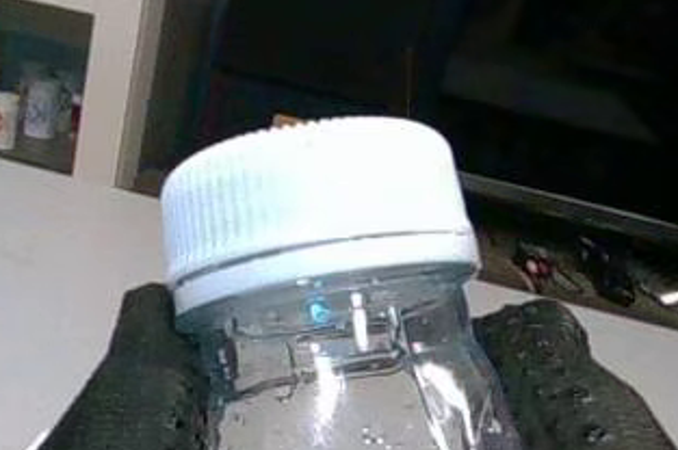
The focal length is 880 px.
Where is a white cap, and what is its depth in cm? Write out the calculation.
Pixel: (345, 195)
Opposite edges: (165, 229), (458, 186)
Apparent span = √((458 − 165)² + (229 − 186)²) = 296 px
Real span ≈ 3.0 cm
Depth = focal length × real span / apparent span = 880 × 3.0 / 296 = 8.9 cm
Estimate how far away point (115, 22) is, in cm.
102.8
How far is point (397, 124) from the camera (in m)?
0.086
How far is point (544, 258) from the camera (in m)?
1.104
